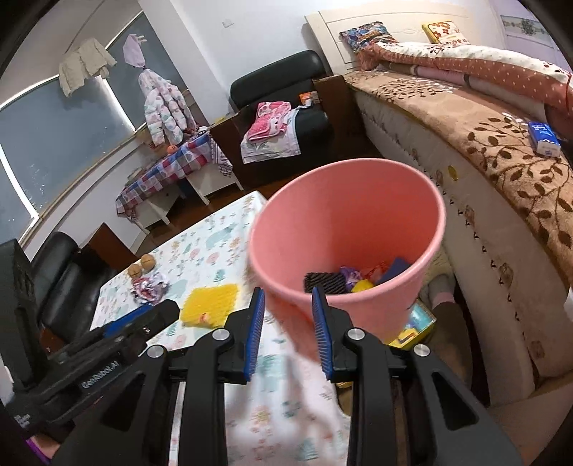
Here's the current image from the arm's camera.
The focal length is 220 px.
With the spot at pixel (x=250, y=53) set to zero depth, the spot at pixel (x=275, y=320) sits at -1201 mm.
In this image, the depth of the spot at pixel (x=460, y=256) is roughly 433 mm.
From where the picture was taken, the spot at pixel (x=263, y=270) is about 215 mm away.
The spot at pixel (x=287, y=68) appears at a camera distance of 1365 mm.
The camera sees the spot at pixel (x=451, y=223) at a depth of 458 mm.
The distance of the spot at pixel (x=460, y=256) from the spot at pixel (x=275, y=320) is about 503 mm.
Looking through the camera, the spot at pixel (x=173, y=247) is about 406 mm away.
